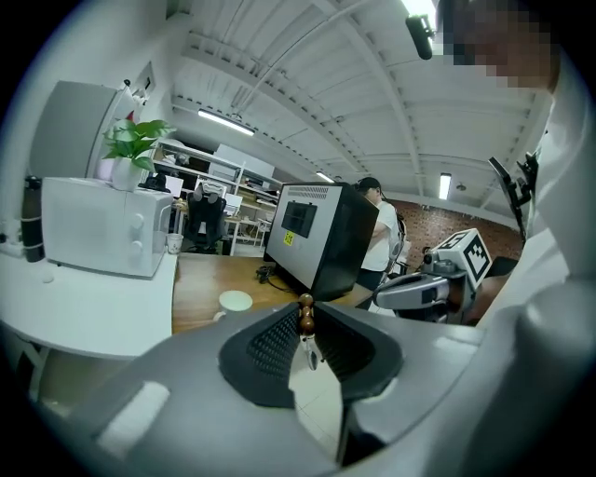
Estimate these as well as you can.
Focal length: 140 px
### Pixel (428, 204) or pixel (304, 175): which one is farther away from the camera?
pixel (304, 175)

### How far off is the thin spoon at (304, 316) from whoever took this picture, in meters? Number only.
0.10

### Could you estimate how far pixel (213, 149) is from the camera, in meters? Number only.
3.43

